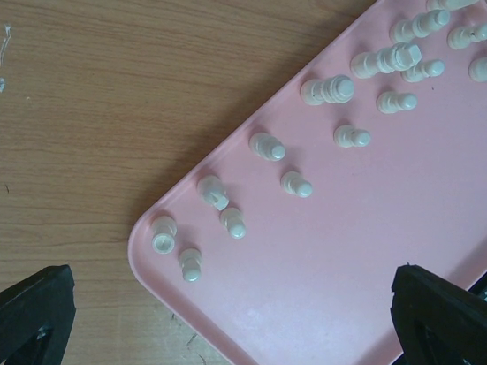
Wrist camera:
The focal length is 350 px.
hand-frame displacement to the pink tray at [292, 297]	4 centimetres right / 13 centimetres down / 12 centimetres forward.
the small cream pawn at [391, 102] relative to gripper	11 centimetres right / 1 centimetre up / 16 centimetres forward.
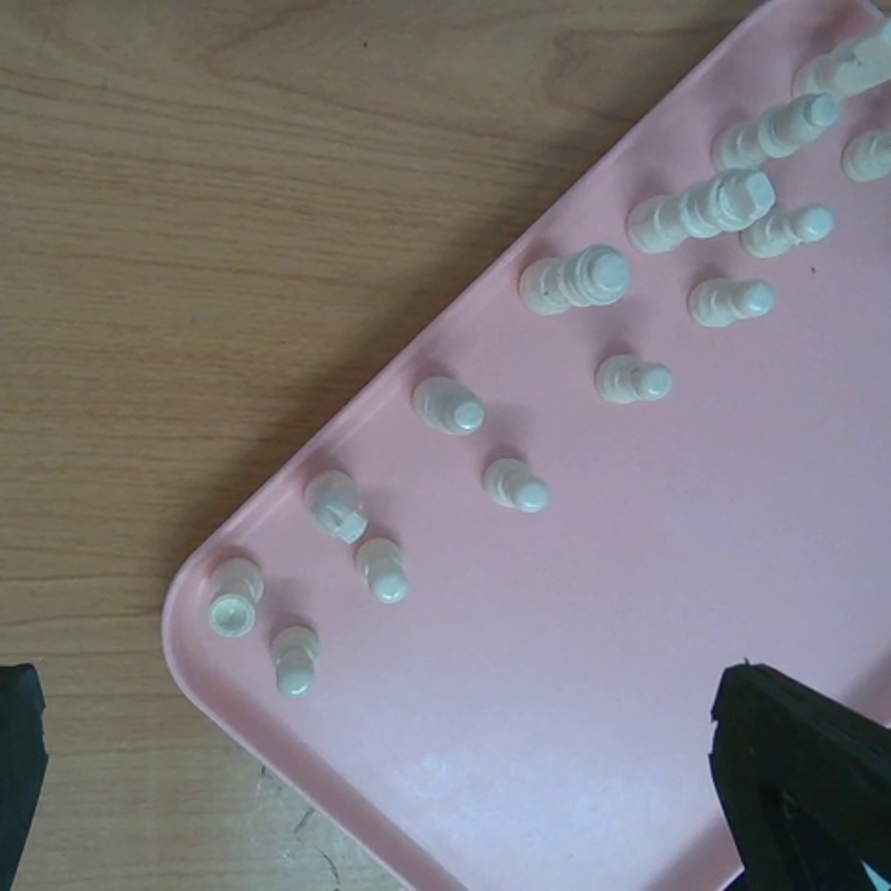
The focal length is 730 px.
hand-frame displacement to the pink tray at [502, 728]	4 centimetres right / 12 centimetres down / 12 centimetres forward.
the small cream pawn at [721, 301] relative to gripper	11 centimetres right / 2 centimetres up / 16 centimetres forward.
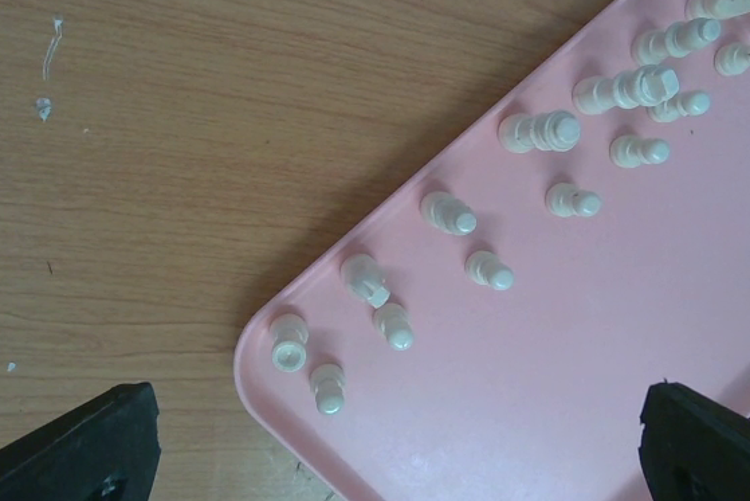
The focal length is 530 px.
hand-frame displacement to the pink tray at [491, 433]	5 centimetres right / 13 centimetres down / 12 centimetres forward.
